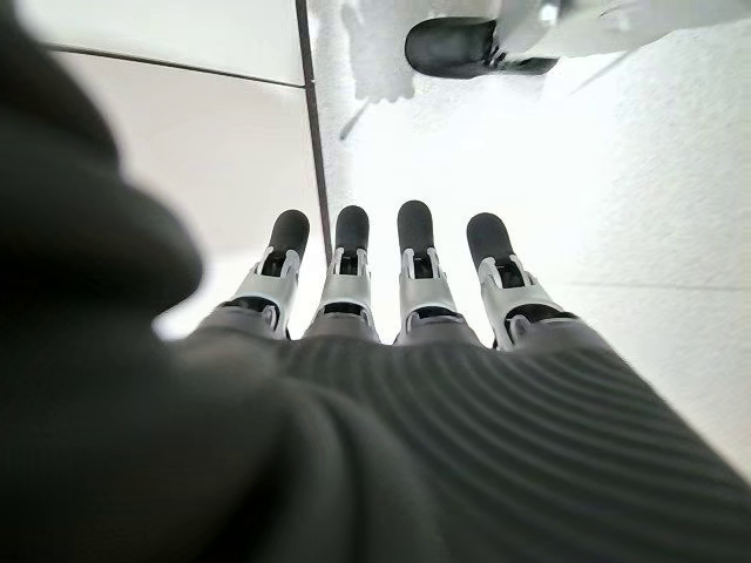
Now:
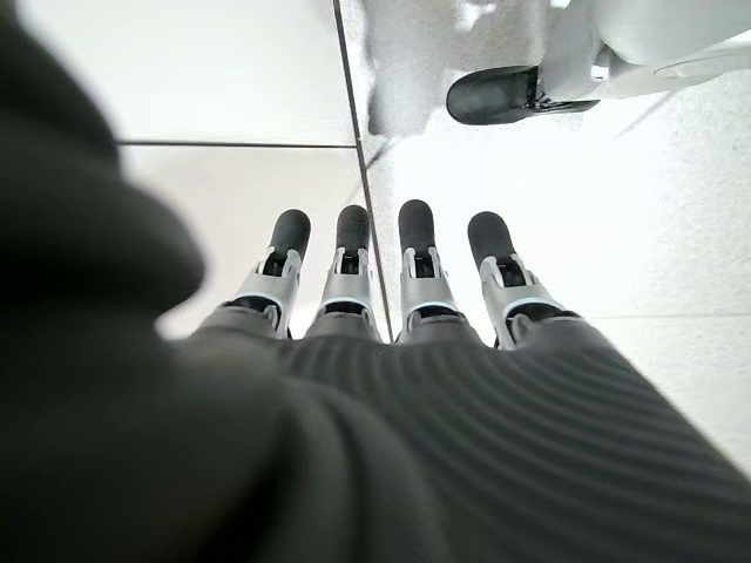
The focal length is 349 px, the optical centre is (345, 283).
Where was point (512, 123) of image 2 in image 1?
[468, 79]
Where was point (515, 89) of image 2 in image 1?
[473, 43]
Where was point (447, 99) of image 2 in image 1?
[406, 44]
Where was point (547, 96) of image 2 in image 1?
[501, 51]
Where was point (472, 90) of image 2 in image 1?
[431, 38]
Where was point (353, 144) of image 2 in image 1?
[302, 84]
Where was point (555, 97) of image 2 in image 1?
[509, 53]
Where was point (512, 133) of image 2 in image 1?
[468, 90]
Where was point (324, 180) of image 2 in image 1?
[268, 119]
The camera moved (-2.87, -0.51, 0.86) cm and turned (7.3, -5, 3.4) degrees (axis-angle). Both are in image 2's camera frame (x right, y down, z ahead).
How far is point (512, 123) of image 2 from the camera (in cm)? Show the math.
In image 1: (468, 79)
Lens distortion: small
Without the rotation = (468, 79) rotated by (-7.3, 5, -3.4) degrees = (483, 122)
Shift in x = 483 - 512 = -29 px
Pixels from centre = 483 - 345 = 138 px
Depth = (focal length * move right - pixels from centre * move ahead) / shift = (349 * (-2.87) - 138 * 0.86) / (-29) = (-1001.63 - 118.68) / (-29) = -1120.31 / (-29) = 38.6 cm
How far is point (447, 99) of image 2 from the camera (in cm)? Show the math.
In image 1: (406, 44)
Lens distortion: small
Without the rotation = (406, 44) rotated by (-7.3, 5, -3.4) degrees = (420, 97)
Shift in x = 420 - 447 = -27 px
Pixels from centre = 420 - 345 = 75 px
Depth = (focal length * move right - pixels from centre * move ahead) / shift = (349 * (-2.87) - 75 * 0.86) / (-27) = (-1001.63 - 64.5) / (-27) = -1066.13 / (-27) = 39.5 cm
